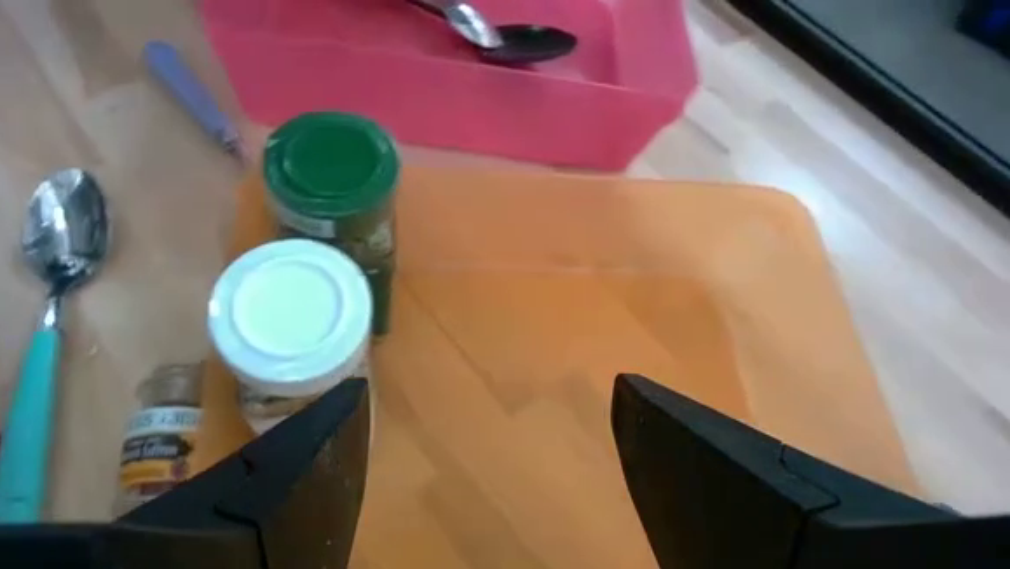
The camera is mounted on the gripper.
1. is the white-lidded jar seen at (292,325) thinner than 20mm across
No
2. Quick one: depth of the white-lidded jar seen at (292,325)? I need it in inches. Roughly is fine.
6in
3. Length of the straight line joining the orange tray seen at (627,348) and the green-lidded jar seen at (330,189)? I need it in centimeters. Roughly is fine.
18cm
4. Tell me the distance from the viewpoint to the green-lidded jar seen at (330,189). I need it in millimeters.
178mm
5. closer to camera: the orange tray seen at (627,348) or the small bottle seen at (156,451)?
The small bottle
